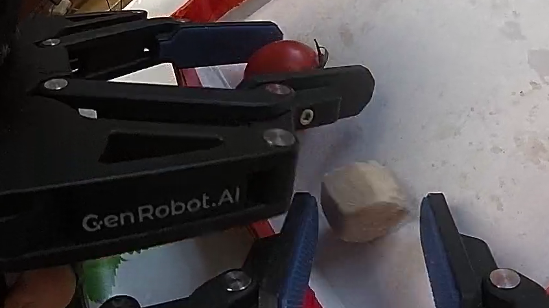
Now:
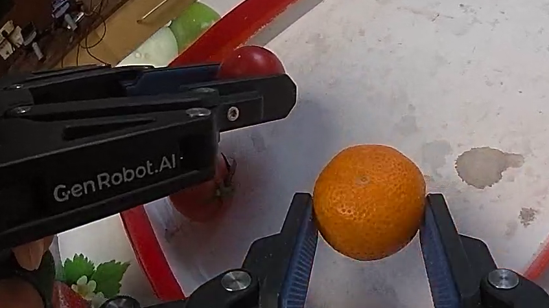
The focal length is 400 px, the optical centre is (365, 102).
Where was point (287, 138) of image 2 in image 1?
[380, 34]
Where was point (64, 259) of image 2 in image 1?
hidden
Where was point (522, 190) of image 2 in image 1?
out of view
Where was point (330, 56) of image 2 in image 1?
out of view
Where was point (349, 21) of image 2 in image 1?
out of view
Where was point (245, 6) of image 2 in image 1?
out of view
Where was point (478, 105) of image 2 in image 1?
out of view
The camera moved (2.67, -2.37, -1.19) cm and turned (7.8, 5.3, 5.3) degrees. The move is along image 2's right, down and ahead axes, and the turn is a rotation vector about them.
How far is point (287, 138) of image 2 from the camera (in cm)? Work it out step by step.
In image 1: (380, 34)
Lens distortion: small
With the camera's turn undone = (380, 34) rotated by (-7.8, -5.3, -5.3) degrees = (339, 90)
Shift in x = 339 - 287 = 52 px
Pixels from centre = 339 - 365 = -26 px
Depth = (focal length × move right - pixels from centre × move ahead) / shift = (400 × 2.67 - (-26) × (-1.19)) / 52 = (1068 - 30.94) / 52 = 1037.06 / 52 = 19.9 cm
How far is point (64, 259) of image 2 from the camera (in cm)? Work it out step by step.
In image 1: hidden, so can't triangulate
Depth by eye ≈ 17.1 cm
